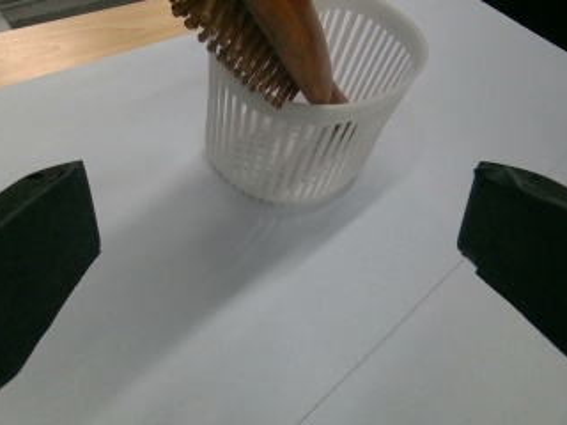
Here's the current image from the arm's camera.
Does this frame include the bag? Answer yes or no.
No.

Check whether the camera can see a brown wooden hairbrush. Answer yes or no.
Yes.

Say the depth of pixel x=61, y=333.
18.4 centimetres.

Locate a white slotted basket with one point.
x=319, y=142

